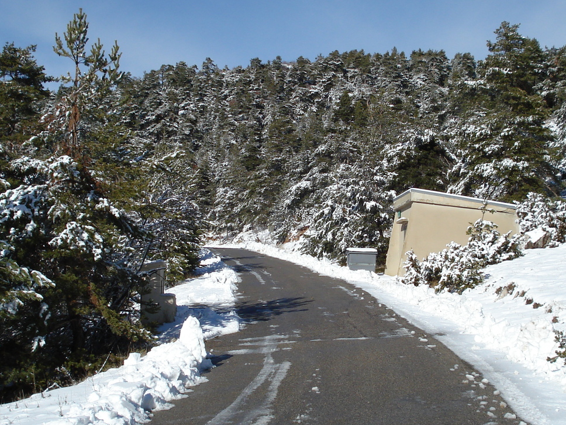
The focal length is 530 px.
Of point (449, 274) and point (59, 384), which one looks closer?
point (59, 384)

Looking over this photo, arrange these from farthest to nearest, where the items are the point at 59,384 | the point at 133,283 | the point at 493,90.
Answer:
1. the point at 493,90
2. the point at 133,283
3. the point at 59,384

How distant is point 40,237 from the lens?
11099mm

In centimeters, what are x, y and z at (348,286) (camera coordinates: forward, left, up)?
(2230, -277, -308)

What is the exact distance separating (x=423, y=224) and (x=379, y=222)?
10515 mm

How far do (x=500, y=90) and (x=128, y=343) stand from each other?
28285mm

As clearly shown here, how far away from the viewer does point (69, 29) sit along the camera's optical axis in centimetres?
1238

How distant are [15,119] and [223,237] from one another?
45590 mm

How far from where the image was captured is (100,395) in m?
6.54

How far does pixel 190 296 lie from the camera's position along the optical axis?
20431mm

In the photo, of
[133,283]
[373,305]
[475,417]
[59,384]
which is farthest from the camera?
[373,305]

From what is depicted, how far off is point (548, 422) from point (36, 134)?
37.7ft

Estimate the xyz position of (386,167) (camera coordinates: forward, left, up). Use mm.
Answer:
(33823, -6619, 2864)

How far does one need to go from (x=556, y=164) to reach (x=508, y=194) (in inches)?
448

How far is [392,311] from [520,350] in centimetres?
632

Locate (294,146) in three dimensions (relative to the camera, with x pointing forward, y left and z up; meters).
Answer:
(59.98, -1.41, 7.42)

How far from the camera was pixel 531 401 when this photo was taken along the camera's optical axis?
619 centimetres

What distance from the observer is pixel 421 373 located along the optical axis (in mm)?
7748

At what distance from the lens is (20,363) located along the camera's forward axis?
10.8m

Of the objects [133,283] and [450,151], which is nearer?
[133,283]

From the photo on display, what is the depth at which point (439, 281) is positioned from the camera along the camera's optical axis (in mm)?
18316

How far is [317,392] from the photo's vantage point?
703 cm

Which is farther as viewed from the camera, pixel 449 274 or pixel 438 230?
pixel 438 230
